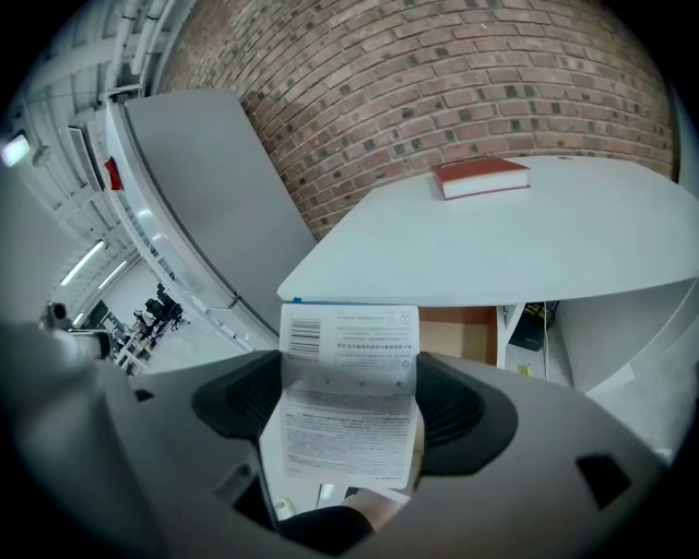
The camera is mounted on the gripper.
(1) I'd like the distance from the camera to the white box seen at [350, 376]. Give it in cm.
Solution: 8.4 centimetres
(2) Seen from the camera, which is farther off, pixel [251, 277] or pixel [223, 281]?
Solution: Pixel [251, 277]
(3) In terms of distance to the camera, which is greater: pixel [224, 245] or pixel [295, 128]?
Solution: Pixel [295, 128]
(4) Nearer to camera: pixel [360, 416], or pixel [270, 333]?
Solution: Pixel [360, 416]
(5) How far are pixel [270, 333] and the white box seen at [350, 376] from each other? Give it in cm.
Solution: 63.0 centimetres
(6) Can you tell how far pixel [272, 295] is from the camera? Give it in cm.
Solution: 64.1 centimetres
